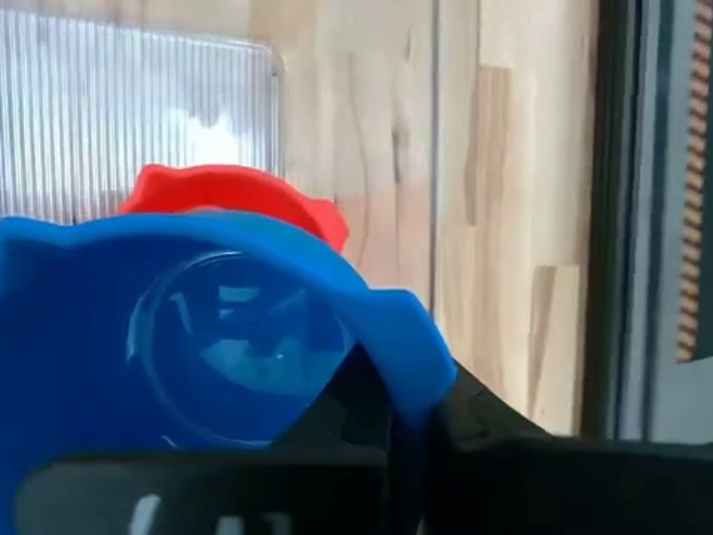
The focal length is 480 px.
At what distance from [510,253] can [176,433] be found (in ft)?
0.710

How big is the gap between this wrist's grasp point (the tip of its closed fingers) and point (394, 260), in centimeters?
15.0

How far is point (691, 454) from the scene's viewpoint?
0.036 meters

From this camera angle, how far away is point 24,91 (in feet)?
0.596

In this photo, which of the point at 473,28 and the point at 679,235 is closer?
the point at 473,28

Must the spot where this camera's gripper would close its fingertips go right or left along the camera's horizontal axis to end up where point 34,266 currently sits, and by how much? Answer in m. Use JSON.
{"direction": "left", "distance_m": 0.077}

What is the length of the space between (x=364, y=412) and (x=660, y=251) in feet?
1.110

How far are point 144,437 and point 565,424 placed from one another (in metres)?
0.274

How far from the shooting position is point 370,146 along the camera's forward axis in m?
0.248

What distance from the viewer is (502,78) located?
0.284 metres

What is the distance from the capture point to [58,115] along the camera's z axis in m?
0.187

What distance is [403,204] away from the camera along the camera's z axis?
0.846ft

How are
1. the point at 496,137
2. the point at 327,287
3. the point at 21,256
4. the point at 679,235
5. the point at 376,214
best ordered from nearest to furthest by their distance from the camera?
the point at 327,287 < the point at 21,256 < the point at 376,214 < the point at 496,137 < the point at 679,235

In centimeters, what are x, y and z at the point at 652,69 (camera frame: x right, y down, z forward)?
(19.6, -13.2, 32.6)

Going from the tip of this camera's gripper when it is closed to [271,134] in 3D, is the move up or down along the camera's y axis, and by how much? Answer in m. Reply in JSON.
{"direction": "up", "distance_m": 0.081}

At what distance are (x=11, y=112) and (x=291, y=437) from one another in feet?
0.626

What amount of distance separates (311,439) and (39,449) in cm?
8.7

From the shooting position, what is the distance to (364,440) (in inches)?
2.40

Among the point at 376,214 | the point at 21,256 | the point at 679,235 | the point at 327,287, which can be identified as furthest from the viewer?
the point at 679,235

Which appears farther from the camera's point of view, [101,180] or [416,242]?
[416,242]

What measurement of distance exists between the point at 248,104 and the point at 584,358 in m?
0.263

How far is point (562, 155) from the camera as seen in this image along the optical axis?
30.7 centimetres

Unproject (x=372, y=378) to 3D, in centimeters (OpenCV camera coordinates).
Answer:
(0.3, 1.8, 8.0)

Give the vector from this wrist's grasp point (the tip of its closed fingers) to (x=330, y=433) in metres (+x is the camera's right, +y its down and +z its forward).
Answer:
(-0.010, 0.002, -0.047)

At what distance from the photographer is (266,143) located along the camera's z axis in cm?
22.5

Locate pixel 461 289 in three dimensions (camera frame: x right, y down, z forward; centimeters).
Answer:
(5.9, 1.2, 27.7)
